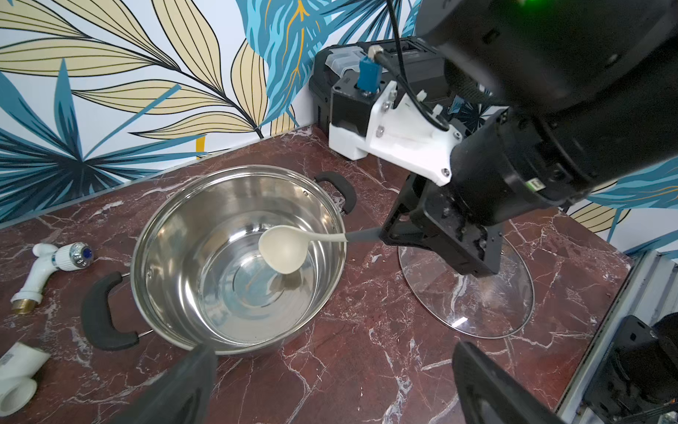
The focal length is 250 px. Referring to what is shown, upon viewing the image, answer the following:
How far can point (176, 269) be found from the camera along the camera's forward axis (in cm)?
34.9

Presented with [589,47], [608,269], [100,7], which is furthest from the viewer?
[608,269]

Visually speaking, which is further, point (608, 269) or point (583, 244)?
point (583, 244)

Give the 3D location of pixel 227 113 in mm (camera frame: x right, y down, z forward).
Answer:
(-258, -214, 568)

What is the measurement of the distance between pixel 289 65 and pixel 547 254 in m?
0.68

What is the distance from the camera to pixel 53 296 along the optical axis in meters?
0.36

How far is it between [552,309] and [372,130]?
19.35 inches

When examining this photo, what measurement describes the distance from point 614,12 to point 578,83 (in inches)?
0.79

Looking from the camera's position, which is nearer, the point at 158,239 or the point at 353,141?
the point at 353,141

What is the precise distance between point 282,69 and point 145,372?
23.34 inches

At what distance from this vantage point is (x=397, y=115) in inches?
6.67

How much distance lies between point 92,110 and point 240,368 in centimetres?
47.6

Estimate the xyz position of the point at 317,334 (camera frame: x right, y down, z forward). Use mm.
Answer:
(-32, 171, 372)

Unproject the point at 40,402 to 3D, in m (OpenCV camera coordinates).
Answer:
(-0.358, 0.214, 0.289)

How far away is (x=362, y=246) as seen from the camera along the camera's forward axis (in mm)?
475

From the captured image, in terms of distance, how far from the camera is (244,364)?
0.34 meters

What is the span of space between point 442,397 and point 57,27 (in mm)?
728

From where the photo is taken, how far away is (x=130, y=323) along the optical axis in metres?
0.35

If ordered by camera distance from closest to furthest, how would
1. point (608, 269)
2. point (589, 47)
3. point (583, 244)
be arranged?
point (589, 47) → point (608, 269) → point (583, 244)

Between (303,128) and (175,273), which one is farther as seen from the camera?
(303,128)

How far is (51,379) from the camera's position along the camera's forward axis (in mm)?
303

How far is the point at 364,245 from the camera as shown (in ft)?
1.56

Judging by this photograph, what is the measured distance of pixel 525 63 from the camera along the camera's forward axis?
0.288ft
